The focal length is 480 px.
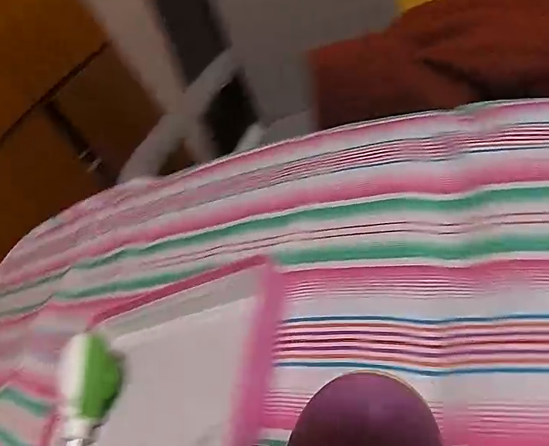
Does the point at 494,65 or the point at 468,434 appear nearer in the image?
the point at 468,434

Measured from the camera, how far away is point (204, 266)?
15.34 inches

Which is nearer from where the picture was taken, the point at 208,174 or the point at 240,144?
the point at 208,174

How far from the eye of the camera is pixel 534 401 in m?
0.175

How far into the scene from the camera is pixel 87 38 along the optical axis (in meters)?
1.305

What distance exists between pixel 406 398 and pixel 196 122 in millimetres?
837

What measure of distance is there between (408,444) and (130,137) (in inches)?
55.90

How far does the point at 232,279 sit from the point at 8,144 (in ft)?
3.259

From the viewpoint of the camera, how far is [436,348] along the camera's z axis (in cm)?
22.4

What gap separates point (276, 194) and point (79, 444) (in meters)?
0.258

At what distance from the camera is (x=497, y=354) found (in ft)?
0.664

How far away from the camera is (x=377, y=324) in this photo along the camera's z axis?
25.3 cm

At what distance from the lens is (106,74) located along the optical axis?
53.29 inches

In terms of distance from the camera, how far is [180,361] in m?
0.315

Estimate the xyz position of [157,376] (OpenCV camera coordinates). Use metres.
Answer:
(-0.085, 0.104, 0.318)

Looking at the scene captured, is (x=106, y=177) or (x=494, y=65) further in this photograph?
(x=106, y=177)

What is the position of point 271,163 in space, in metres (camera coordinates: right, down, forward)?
(-0.004, -0.058, 0.461)

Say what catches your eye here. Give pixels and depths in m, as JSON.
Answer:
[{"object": "striped cloth", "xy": [524, 349], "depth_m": 0.196}, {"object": "tray", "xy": [262, 333], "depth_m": 0.267}]
